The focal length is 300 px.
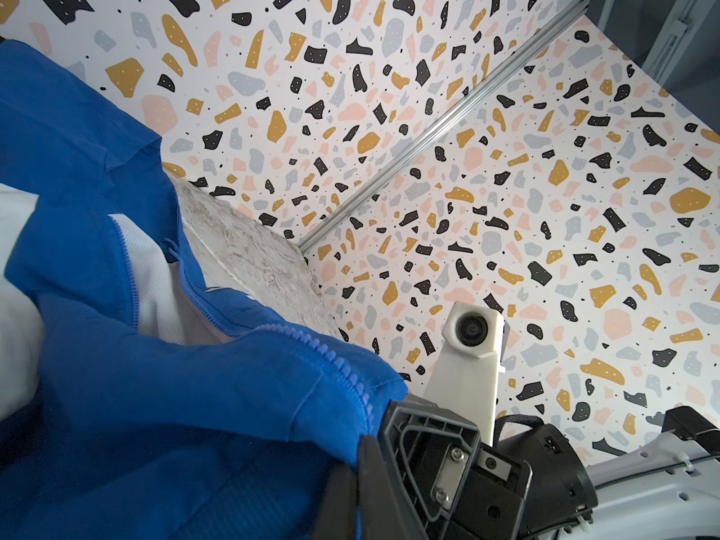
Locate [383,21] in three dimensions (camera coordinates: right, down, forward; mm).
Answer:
(43, -434, 590)

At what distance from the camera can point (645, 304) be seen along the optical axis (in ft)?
2.146

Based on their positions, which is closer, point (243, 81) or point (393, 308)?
point (243, 81)

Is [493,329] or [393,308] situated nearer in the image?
[493,329]

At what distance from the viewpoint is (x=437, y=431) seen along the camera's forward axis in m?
0.147

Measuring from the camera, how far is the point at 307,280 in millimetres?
809

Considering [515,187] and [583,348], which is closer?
[583,348]

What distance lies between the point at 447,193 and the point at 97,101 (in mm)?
736

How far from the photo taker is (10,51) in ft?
1.105

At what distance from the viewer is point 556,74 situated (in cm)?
79.9

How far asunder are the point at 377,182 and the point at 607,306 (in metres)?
0.629

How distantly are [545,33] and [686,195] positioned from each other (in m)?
0.489

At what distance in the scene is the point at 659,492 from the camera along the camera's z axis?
9.34 inches

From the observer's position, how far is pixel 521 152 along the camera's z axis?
2.635 ft

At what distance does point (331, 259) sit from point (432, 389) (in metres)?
0.737

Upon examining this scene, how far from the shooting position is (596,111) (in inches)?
29.91

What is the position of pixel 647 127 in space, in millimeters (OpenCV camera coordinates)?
(658, -305, 722)

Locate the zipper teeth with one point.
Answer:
[334,360]
